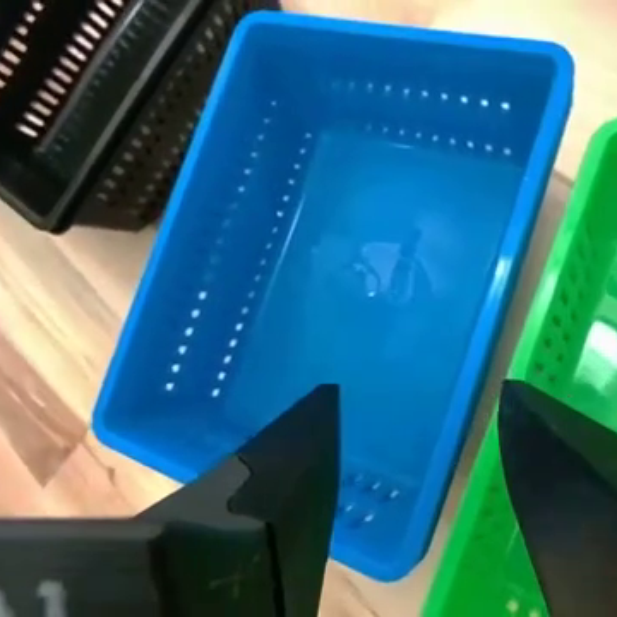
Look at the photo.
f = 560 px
With 6 cm more along my pointing direction, would I still be short of the blue basket @ 336,259? Write 1 for yes and 0 for no. 1
Tell me the sideways offset of the blue basket @ 336,259 relative to the end effector. left 2.4 cm
